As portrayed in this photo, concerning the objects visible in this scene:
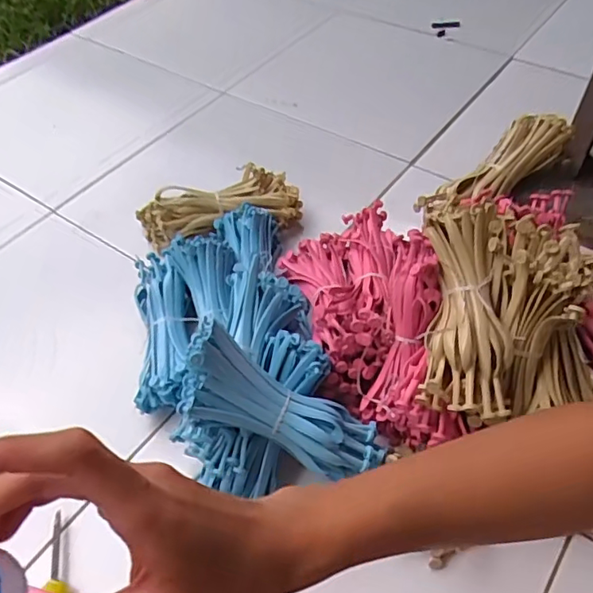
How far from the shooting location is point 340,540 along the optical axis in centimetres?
25.1

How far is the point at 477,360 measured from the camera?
482 millimetres

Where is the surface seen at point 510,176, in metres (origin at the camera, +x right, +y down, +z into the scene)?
(0.280, -0.157, 0.728)

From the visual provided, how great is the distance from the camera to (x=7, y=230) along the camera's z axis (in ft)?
2.467

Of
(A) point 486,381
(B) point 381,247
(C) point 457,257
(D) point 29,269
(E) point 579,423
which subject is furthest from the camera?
(D) point 29,269

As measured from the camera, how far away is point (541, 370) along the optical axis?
1.698 feet

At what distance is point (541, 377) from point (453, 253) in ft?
0.461

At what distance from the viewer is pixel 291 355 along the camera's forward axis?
1.833 ft

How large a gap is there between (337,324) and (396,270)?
8.2cm

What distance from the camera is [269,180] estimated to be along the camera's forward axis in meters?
0.773

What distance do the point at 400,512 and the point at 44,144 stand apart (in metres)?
1.423

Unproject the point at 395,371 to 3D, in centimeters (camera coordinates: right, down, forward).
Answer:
(9.7, 7.4, 54.8)

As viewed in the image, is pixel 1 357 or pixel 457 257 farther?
pixel 1 357

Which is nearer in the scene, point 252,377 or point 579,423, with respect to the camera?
point 579,423

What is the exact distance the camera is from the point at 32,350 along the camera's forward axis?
80.8cm

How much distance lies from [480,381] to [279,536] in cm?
28.9

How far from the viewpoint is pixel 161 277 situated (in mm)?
679

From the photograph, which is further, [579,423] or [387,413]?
[387,413]

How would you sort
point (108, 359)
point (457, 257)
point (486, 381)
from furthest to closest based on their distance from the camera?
point (108, 359)
point (457, 257)
point (486, 381)

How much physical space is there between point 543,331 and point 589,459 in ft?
0.778

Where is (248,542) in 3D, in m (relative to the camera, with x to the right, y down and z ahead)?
(-0.020, 0.102, 0.231)

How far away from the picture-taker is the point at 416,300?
0.536 meters

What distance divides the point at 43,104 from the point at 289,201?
2.870 feet
